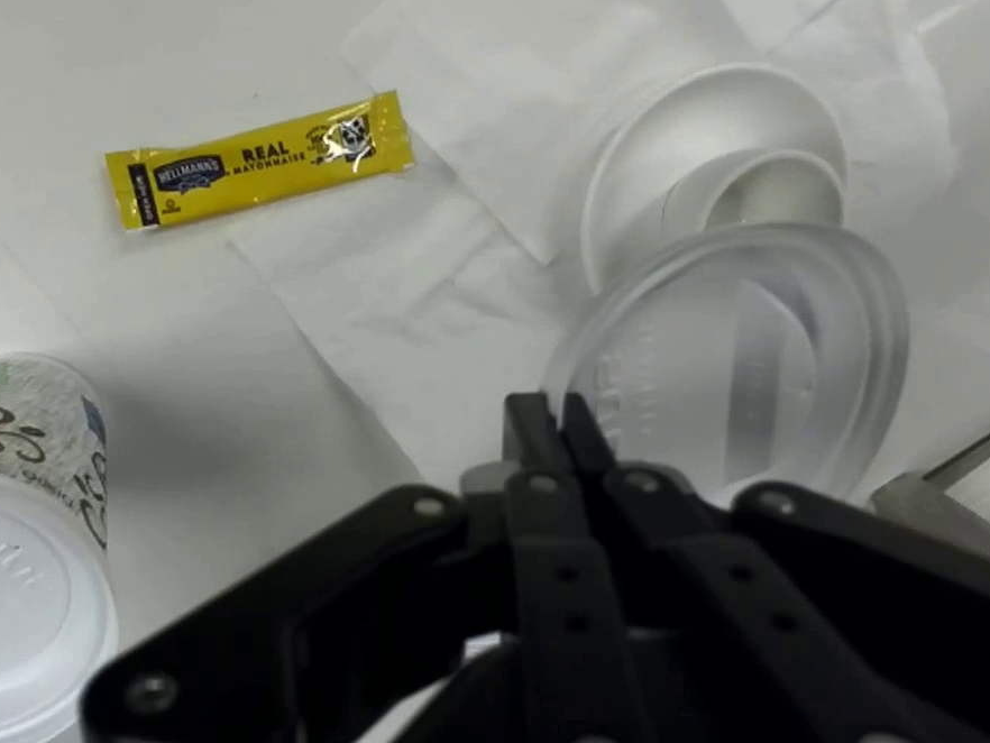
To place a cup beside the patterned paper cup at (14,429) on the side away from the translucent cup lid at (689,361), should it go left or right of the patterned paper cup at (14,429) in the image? Left.
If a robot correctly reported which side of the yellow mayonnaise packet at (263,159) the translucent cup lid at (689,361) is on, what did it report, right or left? Right.
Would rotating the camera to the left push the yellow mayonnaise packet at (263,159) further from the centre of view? No.
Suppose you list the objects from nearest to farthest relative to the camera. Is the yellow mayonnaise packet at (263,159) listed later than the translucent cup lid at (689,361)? Yes.
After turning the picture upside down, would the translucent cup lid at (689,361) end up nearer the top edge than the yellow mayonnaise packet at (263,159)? Yes.
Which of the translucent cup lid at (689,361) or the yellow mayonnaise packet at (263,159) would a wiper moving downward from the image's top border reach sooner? The yellow mayonnaise packet.
